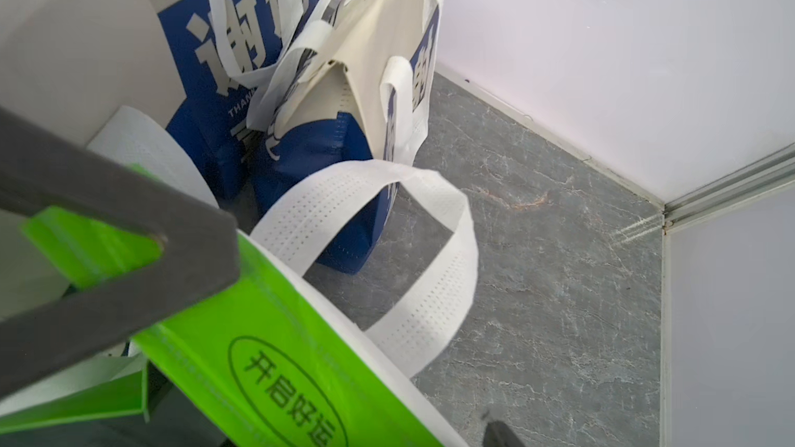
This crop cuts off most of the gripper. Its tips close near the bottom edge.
Along where the gripper points, the separation between its tips and the bag at x=361, y=80 is 0.131 m.
The horizontal and vertical correction to target the bag at x=361, y=80 is 0.006 m left and 0.079 m up.
